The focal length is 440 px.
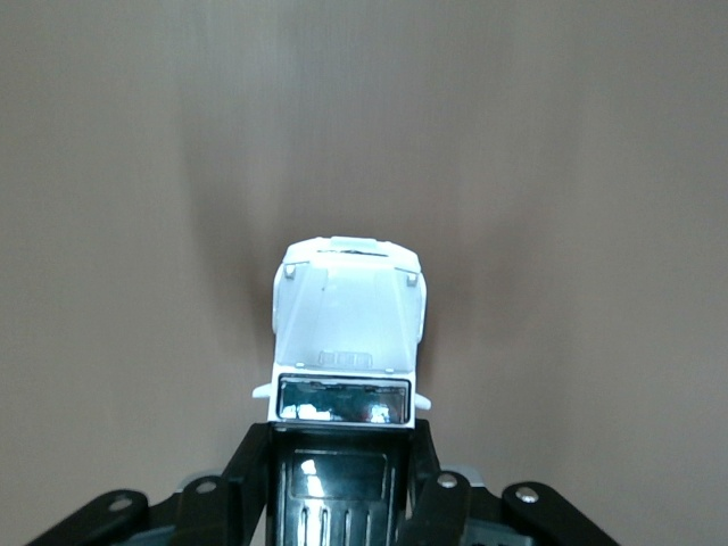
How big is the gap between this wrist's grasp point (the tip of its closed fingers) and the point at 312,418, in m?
0.043

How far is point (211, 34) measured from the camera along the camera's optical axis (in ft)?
0.492

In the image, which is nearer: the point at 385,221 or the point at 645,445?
the point at 385,221

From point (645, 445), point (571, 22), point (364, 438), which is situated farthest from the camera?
point (645, 445)

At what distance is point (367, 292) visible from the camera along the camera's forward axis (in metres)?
0.129

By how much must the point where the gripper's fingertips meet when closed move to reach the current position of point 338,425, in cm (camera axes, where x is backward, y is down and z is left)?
(3.7, -1.9, -0.2)

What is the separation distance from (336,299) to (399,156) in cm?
6.2

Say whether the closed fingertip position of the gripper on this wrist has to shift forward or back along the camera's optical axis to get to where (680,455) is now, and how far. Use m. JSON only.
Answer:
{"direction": "forward", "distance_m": 0.022}

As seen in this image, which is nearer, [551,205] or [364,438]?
[364,438]

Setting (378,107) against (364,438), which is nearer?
(364,438)

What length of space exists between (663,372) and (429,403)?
0.099m

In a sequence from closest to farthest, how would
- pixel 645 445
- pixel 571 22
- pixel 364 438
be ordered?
pixel 364 438 → pixel 571 22 → pixel 645 445

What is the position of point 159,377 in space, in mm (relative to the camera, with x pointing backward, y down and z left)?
(-172, 39, 81)

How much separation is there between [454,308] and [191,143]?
11.4 cm

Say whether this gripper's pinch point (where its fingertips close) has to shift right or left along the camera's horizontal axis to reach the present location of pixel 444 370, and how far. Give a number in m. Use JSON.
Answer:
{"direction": "right", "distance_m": 0.041}

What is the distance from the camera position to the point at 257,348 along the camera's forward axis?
0.171m

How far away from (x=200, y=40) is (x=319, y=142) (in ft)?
0.172

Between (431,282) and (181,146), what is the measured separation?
0.104 m

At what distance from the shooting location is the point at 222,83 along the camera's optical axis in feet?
0.501

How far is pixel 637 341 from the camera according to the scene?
17.6cm

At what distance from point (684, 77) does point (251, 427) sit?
0.198 metres

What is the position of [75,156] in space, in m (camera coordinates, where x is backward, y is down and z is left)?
(-0.156, -0.043, 0.104)

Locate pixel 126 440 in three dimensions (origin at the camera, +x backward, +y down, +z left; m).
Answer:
(-0.176, 0.066, 0.097)

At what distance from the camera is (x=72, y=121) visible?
0.503 feet

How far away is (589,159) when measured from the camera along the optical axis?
16.2 cm

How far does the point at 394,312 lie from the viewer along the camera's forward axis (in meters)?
0.131

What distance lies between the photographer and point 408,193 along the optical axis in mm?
162
